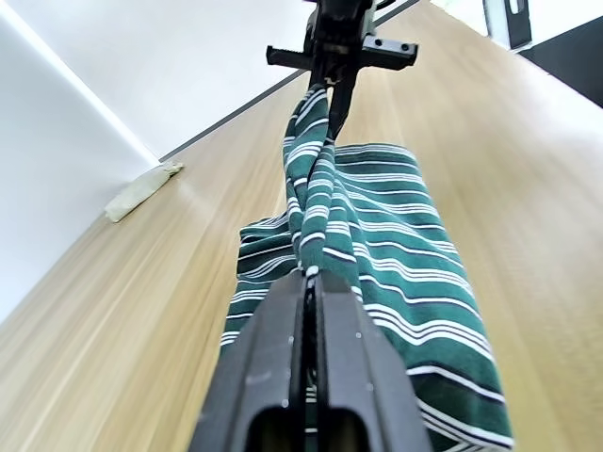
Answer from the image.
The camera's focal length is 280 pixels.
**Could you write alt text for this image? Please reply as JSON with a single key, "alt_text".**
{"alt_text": "Close view past dark gripper jaws of green fabric with white stripes on a wood-grain surface, with a second gripper holding up part of it"}

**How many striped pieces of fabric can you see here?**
There is one striped piece of fabric.

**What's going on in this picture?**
A gripper in the foreground and another one opposite it are at a piece of green fabric with white stripes, part of it pulled up off a light wood-grain surface.

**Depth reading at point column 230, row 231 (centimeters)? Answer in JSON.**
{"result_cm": 38.7}

